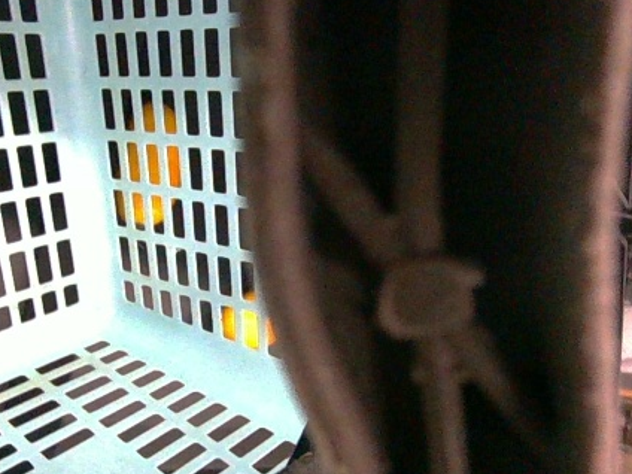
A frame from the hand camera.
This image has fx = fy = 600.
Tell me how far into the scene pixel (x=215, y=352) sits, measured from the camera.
12.3 in
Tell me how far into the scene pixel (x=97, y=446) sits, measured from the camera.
10.5 in
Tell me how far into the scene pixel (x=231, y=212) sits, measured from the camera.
11.0 in
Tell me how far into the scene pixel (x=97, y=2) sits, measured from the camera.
11.4 in
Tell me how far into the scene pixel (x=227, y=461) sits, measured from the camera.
10.1 in
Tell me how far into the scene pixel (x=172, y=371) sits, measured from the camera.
12.2 in
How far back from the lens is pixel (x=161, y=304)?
12.9 in
